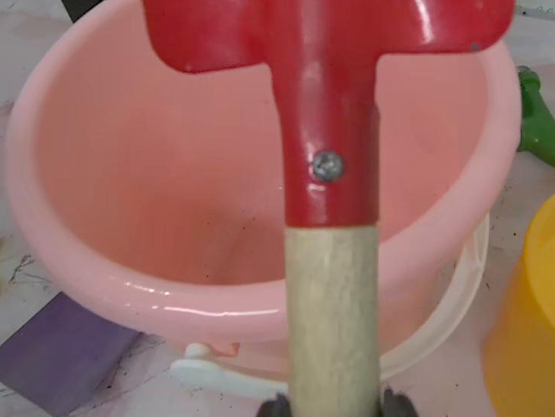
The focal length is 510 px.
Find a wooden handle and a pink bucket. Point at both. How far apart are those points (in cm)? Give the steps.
Wooden handle: at (334, 253), depth ≈ 8.6 cm
Pink bucket: at (141, 149), depth ≈ 29.0 cm
Gap in the image plane ≈ 10.8 cm
Depth gap = 29.0 − 8.6 = 20.4 cm
Total distance = √(gap in the image plane² + depth gap²) = √(10.8² + 20.4²) = 23.1 cm
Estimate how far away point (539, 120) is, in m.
0.420
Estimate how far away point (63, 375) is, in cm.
31.4
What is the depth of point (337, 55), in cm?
8.8
